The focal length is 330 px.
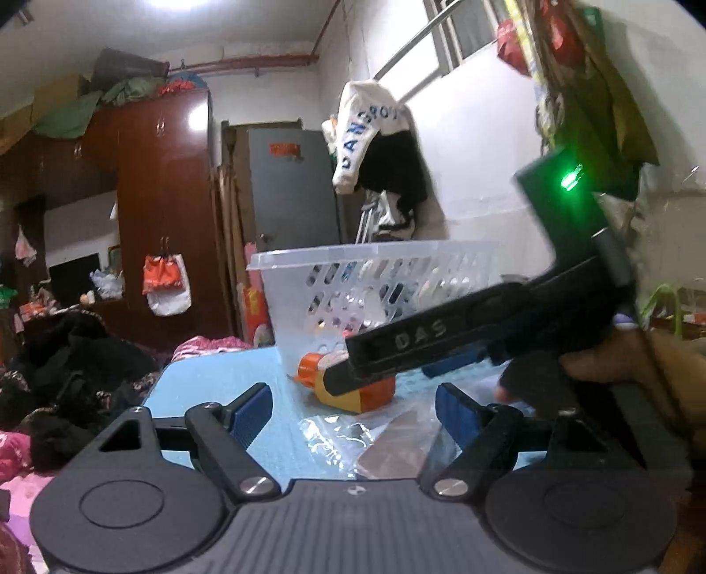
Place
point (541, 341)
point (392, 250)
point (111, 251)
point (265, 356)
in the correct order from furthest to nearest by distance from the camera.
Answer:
point (111, 251) > point (265, 356) > point (392, 250) > point (541, 341)

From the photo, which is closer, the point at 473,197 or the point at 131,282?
the point at 473,197

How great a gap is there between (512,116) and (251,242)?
2.267m

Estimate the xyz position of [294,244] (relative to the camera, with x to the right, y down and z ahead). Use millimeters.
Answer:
(-504, -591, 2735)

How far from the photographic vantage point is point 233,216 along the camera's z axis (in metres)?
2.570

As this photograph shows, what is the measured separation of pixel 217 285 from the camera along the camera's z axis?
2.306m

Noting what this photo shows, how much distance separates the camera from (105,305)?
2.013 meters

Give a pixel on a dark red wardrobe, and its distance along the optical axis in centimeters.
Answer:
[163,212], 206.9 centimeters

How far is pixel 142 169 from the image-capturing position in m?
1.937

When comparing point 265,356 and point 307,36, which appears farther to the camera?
point 307,36

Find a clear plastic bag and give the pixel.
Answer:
(375, 437)

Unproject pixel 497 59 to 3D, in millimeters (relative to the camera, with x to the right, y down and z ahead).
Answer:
(540, -951, 867)

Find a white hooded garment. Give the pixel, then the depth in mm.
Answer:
(366, 128), 1275 mm

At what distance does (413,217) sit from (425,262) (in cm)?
143.0

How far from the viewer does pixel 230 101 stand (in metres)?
2.517

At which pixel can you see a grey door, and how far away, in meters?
[291,190], 2.647 meters

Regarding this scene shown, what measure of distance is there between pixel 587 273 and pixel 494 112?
1.209m

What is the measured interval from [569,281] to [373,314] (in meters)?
0.218

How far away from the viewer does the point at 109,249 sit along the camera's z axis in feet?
7.567

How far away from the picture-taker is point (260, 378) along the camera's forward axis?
1.112ft

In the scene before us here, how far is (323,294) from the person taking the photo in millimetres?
307
